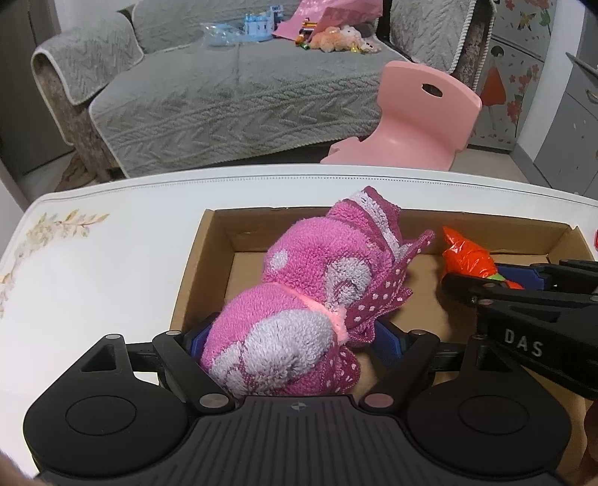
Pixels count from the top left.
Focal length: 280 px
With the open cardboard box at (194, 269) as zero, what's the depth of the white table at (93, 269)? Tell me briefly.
It's 60 millimetres deeper.
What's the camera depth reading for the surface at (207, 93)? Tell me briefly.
The camera is 723 millimetres from the surface at (207, 93).
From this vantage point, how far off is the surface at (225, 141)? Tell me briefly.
Roughly 865 millimetres.
